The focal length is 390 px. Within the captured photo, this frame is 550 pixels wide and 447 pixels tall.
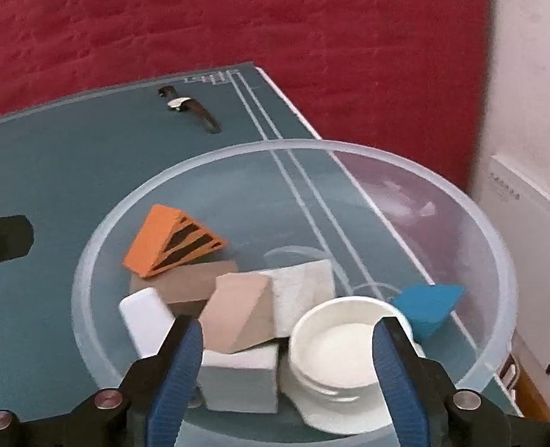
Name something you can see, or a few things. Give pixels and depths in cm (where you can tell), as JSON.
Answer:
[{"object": "clear plastic bowl", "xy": [81, 299]}, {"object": "white cup", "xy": [341, 344], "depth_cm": 15.7}, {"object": "tan block", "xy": [240, 312], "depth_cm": 15.7}, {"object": "orange striped wedge", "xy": [173, 239], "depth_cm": 20.6}, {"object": "blue block", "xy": [430, 306], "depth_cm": 16.9}]

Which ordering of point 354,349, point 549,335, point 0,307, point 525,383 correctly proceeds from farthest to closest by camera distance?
1. point 525,383
2. point 549,335
3. point 0,307
4. point 354,349

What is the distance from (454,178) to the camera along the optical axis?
2.840ft

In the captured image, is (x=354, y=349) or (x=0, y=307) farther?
(x=0, y=307)

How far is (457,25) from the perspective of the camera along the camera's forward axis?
0.65 meters

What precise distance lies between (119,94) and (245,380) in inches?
20.66

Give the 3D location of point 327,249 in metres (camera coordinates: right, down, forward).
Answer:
(0.032, 0.016, 0.240)

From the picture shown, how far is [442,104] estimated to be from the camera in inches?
29.41

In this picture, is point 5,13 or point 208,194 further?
point 5,13

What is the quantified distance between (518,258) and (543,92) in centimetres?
36.6

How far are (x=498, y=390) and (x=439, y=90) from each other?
0.71 m

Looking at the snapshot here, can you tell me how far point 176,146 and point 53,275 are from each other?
0.19m

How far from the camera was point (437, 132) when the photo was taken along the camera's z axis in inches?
30.73

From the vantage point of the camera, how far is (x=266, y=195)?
0.28 meters

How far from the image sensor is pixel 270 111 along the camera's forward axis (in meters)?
0.43

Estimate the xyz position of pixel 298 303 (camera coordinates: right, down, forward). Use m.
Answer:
(0.010, 0.035, 0.169)

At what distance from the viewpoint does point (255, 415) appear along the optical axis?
0.510 feet

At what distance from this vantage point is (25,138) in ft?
1.45
